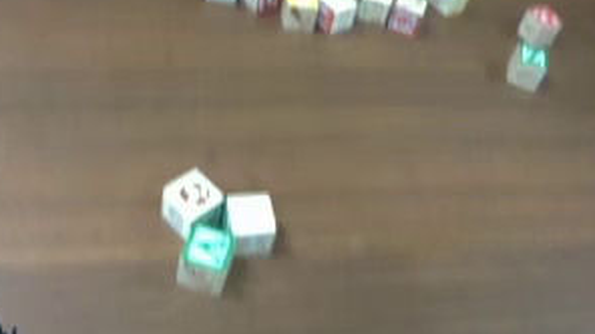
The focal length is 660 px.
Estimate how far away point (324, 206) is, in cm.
49.5
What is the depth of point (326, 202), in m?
0.497
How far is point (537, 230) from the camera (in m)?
0.524
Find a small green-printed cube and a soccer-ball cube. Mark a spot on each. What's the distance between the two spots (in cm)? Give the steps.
Small green-printed cube: pixel (210, 246), depth ≈ 41.4 cm
Soccer-ball cube: pixel (191, 196), depth ≈ 43.9 cm
Offset across the image ≈ 3.3 cm
Depth offset = 43.9 − 41.4 = 2.5 cm
Straight-line distance = √(offset across the image² + depth offset²) = √(3.3² + 2.5²) = 4.1 cm
